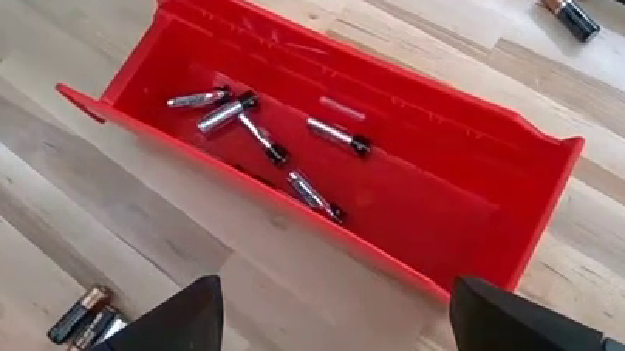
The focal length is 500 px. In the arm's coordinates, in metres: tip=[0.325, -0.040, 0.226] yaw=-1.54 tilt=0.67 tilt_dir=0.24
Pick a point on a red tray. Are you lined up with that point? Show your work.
Red tray: pixel (472, 164)
Where the gripper would land, going straight down: (372, 338)
Error right in the image ≈ 0.067 m
Error up in the image ≈ 0.103 m
Image right, in the arm's axes = (cos(yaw), sin(yaw)) = (cos(-1.54), sin(-1.54)) = (0.031, -1.000)
Image up, in the arm's axes = (-sin(yaw), cos(yaw)) = (1.000, 0.031)
Move = error right * image right + error up * image up = 0.067 * (0.031, -1.000) + 0.103 * (1.000, 0.031) = (0.105, -0.064) m
Goal = tip + move = (0.325, -0.040) + (0.105, -0.064) = (0.430, -0.104) m
Distance to move = sqrt(0.105^2 + (-0.064)^2) = 0.123 m
Lined up (within 0.02 m)? 0.123 >= 0.02, so no
